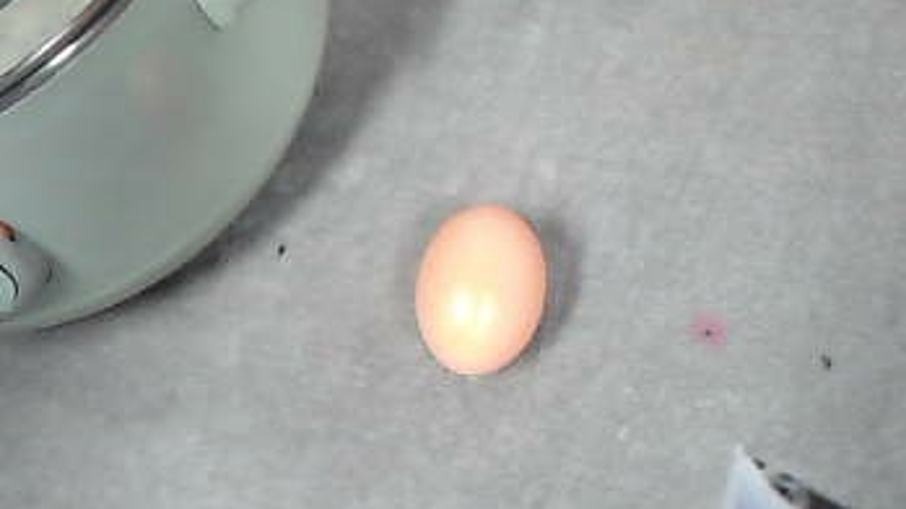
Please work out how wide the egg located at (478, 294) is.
4.2 centimetres
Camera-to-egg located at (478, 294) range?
37.7 centimetres
